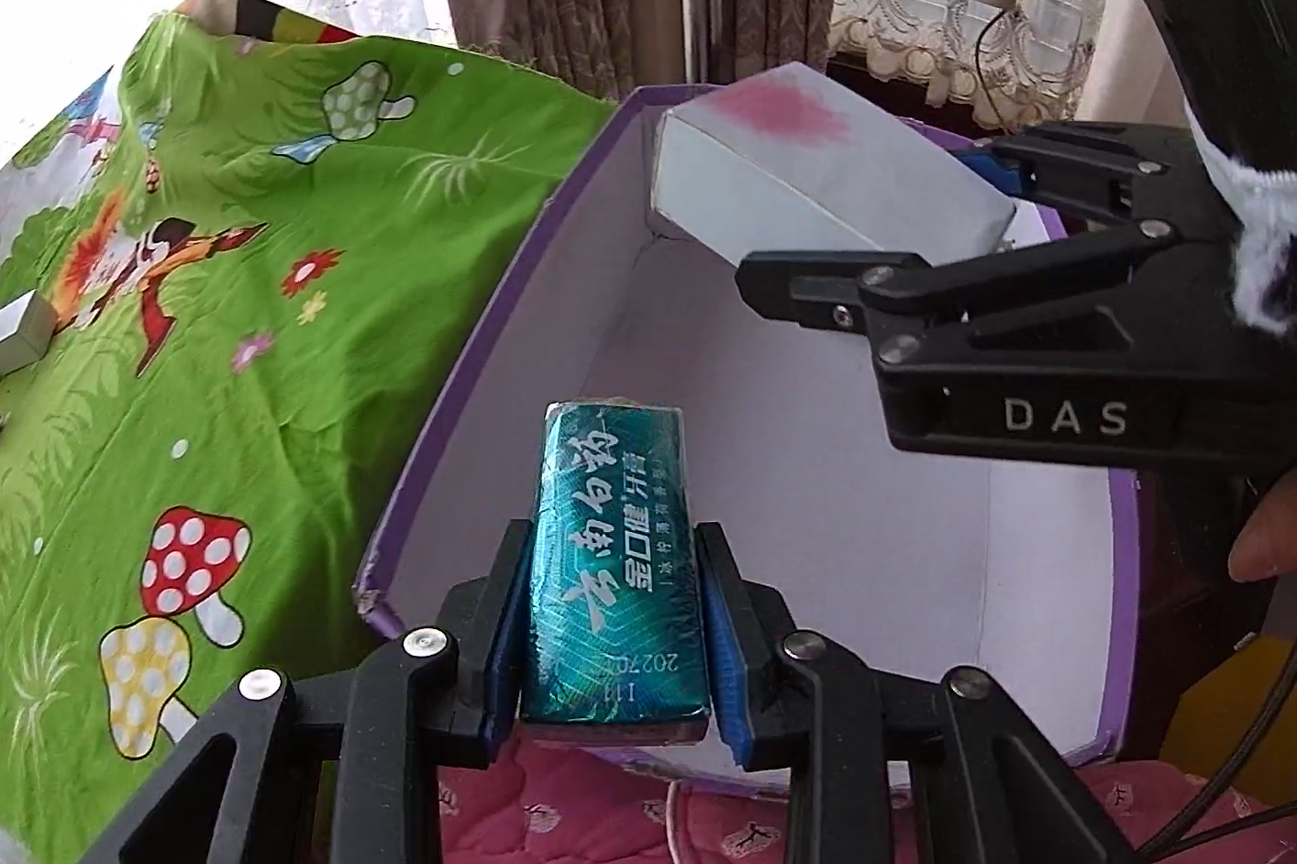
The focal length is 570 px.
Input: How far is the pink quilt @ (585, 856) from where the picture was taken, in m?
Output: 0.145
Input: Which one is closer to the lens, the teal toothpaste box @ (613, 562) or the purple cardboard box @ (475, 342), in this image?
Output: teal toothpaste box
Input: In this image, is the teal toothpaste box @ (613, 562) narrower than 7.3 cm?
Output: yes
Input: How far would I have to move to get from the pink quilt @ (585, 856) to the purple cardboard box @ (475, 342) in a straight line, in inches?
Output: 7.4
